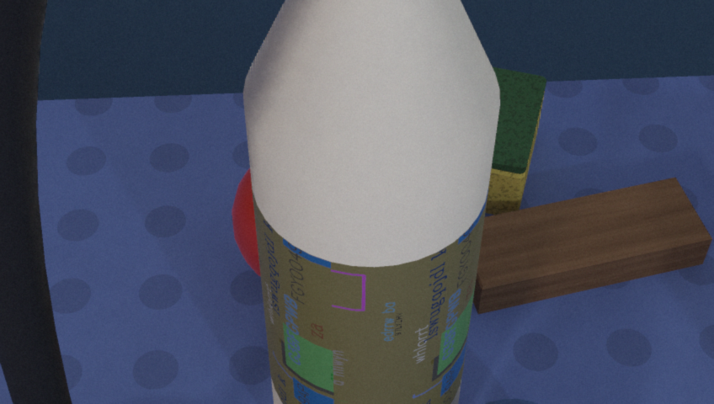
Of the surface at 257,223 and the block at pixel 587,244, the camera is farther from the block at pixel 587,244.
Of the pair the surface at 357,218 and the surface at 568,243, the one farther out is the surface at 568,243.
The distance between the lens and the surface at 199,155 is 57.5 cm.
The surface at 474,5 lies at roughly 97.8 cm from the camera.
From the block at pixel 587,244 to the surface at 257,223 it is 19.8 cm.
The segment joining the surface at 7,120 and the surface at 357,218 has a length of 14.6 cm.
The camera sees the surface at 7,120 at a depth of 19.4 cm.
